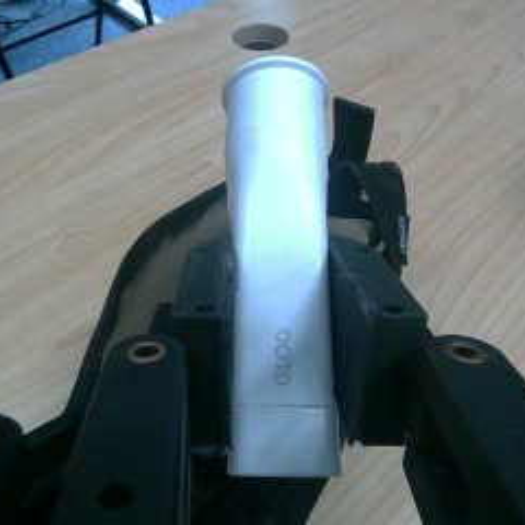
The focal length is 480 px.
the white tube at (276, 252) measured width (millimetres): 19
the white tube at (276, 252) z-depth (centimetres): 10.2
